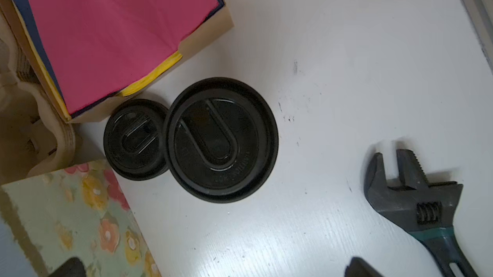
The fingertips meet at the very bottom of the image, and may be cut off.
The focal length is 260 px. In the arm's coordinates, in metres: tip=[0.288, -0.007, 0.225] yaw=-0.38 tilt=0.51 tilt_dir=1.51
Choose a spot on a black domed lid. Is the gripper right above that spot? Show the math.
Black domed lid: at (220, 125)
Going straight down, the gripper lands at: (236, 202)
Gap right in the picture ≈ -0.011 m
Gap up in the picture ≈ 0.053 m
Picture right, in the arm's axes = (cos(yaw), sin(yaw)) = (cos(-0.38), sin(-0.38)) = (0.929, -0.371)
Picture up, in the arm's axes = (-sin(yaw), cos(yaw)) = (0.371, 0.929)
Move = gap right · picture right + gap up · picture up = -0.011 · (0.929, -0.371) + 0.053 · (0.371, 0.929) = (0.009, 0.053) m
Goal = tip + move = (0.288, -0.007) + (0.009, 0.053) = (0.297, 0.046) m
Length of the move = √(0.009² + 0.053²) = 0.054 m
Lined up (within 0.02 m)? 0.054 ≥ 0.02, so no
